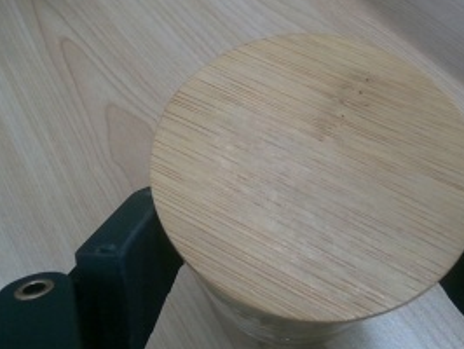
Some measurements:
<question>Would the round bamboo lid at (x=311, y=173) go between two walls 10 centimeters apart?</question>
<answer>yes</answer>
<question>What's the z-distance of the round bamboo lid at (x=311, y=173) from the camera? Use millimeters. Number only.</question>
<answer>77</answer>
